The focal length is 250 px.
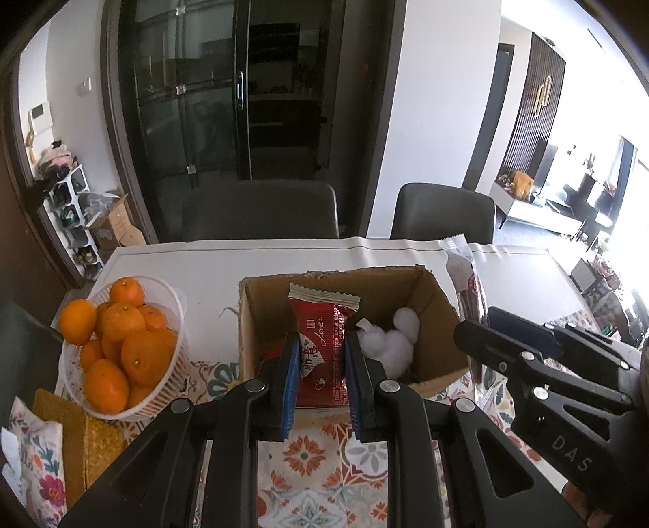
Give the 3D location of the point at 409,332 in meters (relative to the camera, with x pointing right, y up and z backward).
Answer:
(0.121, -0.077, -0.323)

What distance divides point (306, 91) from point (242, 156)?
2167 mm

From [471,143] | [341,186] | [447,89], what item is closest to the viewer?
[447,89]

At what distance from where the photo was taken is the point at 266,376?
87 mm

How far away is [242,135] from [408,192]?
100.7 cm

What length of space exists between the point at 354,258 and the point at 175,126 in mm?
1294

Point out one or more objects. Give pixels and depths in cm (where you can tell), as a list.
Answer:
- woven straw case (93,443)
- open cardboard box (438,301): 28.5 cm
- floral pillow (37,467)
- red snack packet (323,345): 10.9 cm

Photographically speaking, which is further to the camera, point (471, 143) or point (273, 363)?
point (471, 143)

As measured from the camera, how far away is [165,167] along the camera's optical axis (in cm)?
119.8

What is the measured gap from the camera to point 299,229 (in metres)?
0.559

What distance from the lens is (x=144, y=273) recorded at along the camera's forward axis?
18.00 inches

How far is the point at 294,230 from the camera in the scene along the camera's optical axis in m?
0.559

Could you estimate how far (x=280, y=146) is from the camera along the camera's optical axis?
2.831m

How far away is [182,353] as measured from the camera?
11.82 inches

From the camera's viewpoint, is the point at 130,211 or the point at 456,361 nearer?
the point at 456,361

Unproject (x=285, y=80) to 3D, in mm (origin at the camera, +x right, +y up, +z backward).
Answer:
(-458, 2500, -2450)

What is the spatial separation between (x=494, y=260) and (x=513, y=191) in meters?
2.199

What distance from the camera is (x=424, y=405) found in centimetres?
6.6
